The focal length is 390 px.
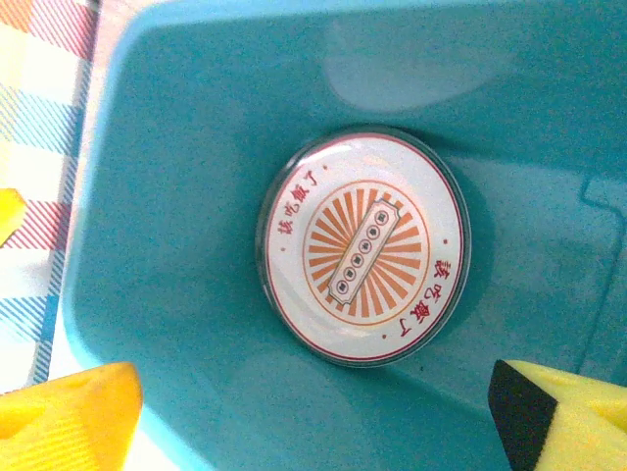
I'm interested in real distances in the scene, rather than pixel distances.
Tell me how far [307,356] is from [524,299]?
164 millimetres

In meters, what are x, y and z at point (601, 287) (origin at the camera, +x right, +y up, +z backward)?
(0.185, -0.032, -0.241)

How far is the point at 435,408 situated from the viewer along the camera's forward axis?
0.903ft

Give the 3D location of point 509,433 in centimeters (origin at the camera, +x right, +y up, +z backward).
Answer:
(4.5, -4.4, -8.5)

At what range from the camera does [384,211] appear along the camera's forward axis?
29.5cm

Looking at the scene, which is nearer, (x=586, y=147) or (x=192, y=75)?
(x=586, y=147)

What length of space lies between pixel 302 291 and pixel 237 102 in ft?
0.527

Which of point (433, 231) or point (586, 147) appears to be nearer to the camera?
point (586, 147)

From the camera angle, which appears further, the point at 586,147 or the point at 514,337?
the point at 514,337

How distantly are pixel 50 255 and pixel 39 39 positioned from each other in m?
0.366

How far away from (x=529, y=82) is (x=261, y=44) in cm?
13.6

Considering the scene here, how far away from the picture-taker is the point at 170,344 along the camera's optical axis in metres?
0.264

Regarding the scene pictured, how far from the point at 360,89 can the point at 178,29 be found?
112 millimetres

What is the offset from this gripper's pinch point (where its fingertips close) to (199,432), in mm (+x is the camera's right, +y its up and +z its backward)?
(-56, -62, -98)

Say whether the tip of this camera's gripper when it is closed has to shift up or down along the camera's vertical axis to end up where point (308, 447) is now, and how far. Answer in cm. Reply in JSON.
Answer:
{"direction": "down", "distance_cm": 7.5}

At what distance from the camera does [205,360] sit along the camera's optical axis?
0.257 meters

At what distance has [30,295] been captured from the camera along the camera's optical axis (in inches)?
26.92

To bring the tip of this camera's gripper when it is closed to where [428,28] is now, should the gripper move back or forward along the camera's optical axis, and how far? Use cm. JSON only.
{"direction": "forward", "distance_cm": 5.5}

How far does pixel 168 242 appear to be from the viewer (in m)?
0.300

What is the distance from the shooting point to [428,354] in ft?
0.971

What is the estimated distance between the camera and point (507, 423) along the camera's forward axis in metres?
0.086

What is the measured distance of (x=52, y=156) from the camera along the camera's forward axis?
0.671m

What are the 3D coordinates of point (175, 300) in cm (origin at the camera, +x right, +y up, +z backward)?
(-10.6, -5.1, -30.5)

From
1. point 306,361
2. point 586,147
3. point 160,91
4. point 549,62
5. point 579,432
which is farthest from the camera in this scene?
point 306,361

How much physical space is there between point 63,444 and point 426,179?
10.09 inches

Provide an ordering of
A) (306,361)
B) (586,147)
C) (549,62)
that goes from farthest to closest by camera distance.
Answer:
(306,361)
(586,147)
(549,62)

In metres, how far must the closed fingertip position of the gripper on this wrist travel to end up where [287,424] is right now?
0.141
